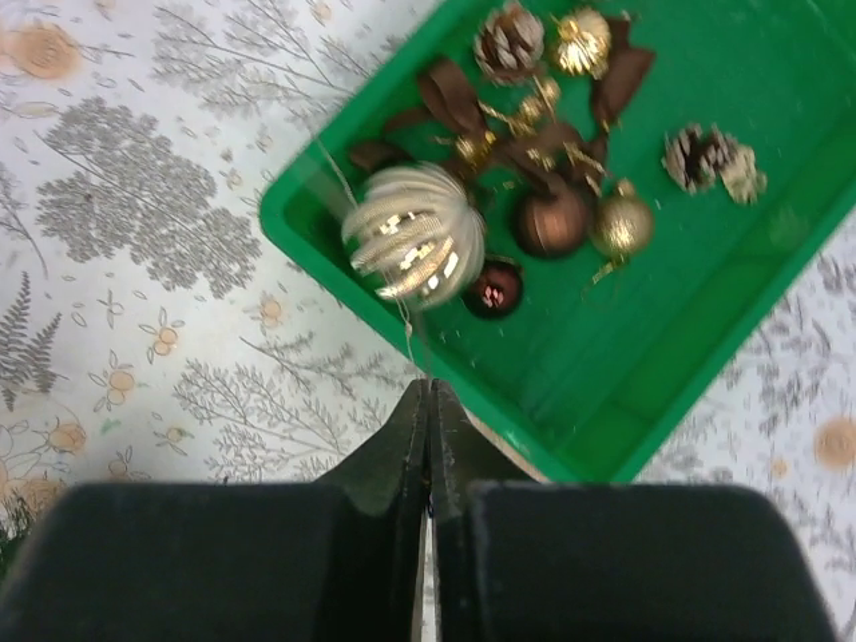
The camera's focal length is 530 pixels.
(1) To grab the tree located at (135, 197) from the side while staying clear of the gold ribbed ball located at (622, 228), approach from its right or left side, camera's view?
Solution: left
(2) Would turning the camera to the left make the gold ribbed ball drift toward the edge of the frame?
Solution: yes
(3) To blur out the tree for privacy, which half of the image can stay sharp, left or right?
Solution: right
